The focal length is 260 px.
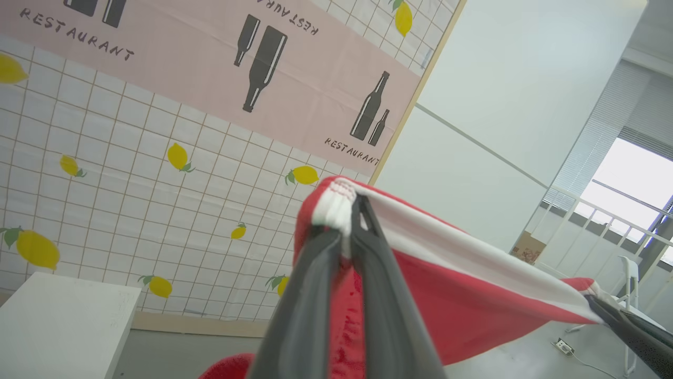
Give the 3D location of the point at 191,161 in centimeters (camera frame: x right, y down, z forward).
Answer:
(-31.0, -3.8, 54.9)

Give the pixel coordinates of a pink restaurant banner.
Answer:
(211, 68)

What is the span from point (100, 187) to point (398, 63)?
0.715 metres

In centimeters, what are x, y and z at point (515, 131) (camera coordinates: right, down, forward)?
(77.0, -20.5, 108.3)

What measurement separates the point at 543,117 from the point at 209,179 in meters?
1.342

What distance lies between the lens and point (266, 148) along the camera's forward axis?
23.35 inches

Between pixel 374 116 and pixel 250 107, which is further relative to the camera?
pixel 374 116

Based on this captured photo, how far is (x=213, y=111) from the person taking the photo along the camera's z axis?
0.530m

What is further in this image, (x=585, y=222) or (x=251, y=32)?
(x=585, y=222)

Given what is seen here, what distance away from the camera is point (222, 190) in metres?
0.592

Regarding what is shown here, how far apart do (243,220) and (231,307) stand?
0.276 metres

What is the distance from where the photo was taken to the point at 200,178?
22.33 inches

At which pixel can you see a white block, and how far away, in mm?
(63, 321), 463 mm

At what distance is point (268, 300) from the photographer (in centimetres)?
74.6

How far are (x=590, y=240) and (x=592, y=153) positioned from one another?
3.163 ft

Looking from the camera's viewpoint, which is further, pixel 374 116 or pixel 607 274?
pixel 607 274

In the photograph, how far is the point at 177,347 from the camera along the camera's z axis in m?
0.670

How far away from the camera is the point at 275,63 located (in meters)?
0.540

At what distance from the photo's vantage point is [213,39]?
486 millimetres
